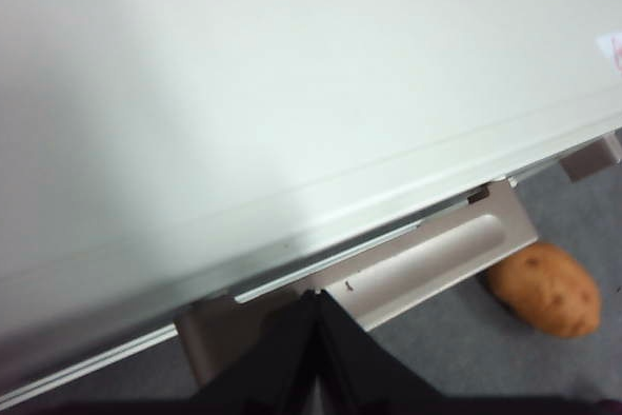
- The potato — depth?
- About 0.362 m.
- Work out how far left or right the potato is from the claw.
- 0.177 m to the right.
